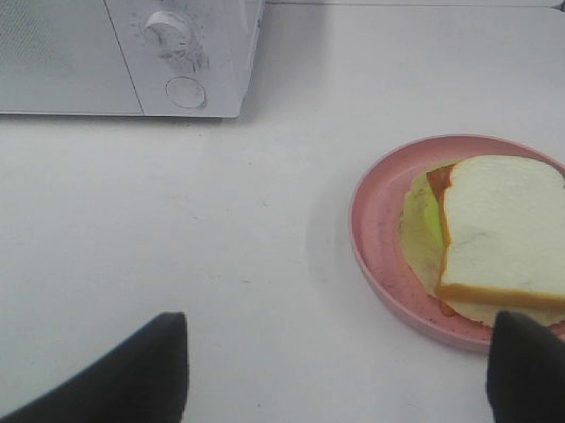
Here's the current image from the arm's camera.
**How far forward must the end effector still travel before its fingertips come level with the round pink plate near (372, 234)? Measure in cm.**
30

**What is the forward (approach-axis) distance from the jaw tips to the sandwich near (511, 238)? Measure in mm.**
248

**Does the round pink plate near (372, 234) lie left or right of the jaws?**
right

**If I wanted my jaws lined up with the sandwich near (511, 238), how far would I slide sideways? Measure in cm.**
right 13

